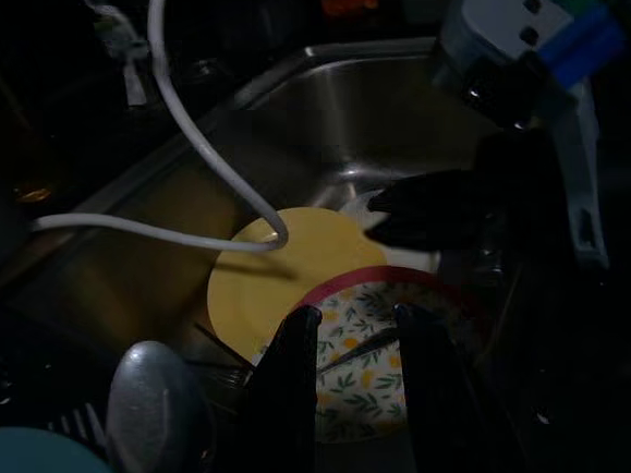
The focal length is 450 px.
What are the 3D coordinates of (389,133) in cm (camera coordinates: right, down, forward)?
(10.9, -15.1, 63.9)

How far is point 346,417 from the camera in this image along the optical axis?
0.393 meters

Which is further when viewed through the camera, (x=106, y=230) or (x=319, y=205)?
(x=319, y=205)

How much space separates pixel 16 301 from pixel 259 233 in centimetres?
27.0

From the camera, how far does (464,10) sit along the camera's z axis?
15.0cm

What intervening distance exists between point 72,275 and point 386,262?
31.4 centimetres

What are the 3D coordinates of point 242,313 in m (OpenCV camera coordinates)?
(-0.084, 0.089, 0.507)

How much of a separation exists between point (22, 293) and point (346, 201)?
41.3cm

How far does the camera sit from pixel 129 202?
429 millimetres

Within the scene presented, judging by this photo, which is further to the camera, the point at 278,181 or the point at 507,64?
the point at 278,181

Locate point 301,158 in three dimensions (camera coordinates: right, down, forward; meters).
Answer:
(-0.020, -0.110, 0.624)

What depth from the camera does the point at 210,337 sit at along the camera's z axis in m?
0.498

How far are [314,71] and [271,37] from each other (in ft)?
0.301

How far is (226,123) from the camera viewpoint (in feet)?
1.689

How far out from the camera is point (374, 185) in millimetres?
656

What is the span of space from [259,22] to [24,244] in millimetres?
426

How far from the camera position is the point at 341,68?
595 millimetres

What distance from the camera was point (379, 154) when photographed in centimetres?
66.2

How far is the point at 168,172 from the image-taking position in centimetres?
46.1

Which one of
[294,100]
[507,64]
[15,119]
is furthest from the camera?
[294,100]

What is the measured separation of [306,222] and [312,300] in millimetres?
113

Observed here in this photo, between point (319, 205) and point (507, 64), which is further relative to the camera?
point (319, 205)

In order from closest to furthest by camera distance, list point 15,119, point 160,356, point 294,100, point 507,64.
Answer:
point 507,64, point 160,356, point 15,119, point 294,100
